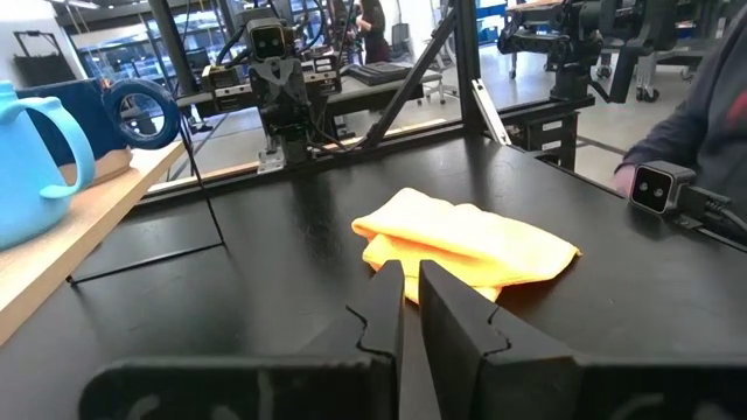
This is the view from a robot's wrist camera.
how much do we shift the wrist sideways to center the fingers on the dark blue mug seen at x=91, y=100
=> Left by 10.5 inches.
In the image seen by the wrist camera, must the arm shift upward or downward to aim at the dark blue mug seen at x=91, y=100?
=> Up.
For this image, determine the depth of the dark blue mug seen at x=91, y=100.
=> 13.1 inches.
